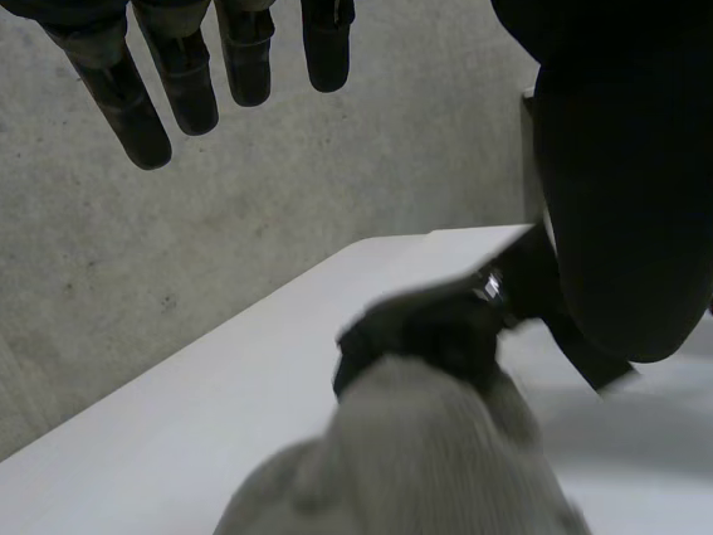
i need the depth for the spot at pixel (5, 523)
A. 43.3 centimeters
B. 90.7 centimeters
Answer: A. 43.3 centimeters
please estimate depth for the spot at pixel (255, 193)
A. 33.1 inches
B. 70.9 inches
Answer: A. 33.1 inches
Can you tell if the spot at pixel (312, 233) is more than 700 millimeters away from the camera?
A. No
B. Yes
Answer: B. Yes
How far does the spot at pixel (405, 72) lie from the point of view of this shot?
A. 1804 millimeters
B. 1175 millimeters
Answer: B. 1175 millimeters
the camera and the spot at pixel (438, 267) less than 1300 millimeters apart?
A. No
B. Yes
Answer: B. Yes
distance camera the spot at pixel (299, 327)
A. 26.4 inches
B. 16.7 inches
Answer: A. 26.4 inches
